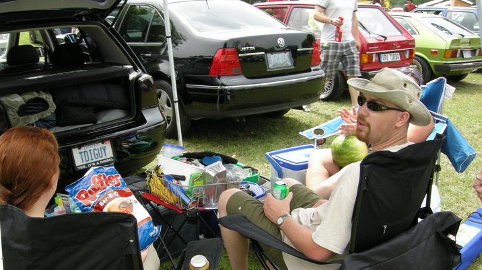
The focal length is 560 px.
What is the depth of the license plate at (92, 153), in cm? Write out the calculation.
Edges: (73, 159), (113, 151)
True span ~ 28.4 cm
Apparent span = sqrt((113 - 73)**2 + (159 - 151)**2) = 41 px
Depth = focal length * true span / apparent span = 560 * 28.4 / 41 = 387.9 cm
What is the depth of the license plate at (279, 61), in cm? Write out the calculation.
Edges: (266, 61), (292, 59)
True span ~ 26.1 cm
Apparent span = sqrt((292 - 266)**2 + (61 - 59)**2) = 26 px
Depth = focal length * true span / apparent span = 560 * 26.1 / 26 = 562.2 cm
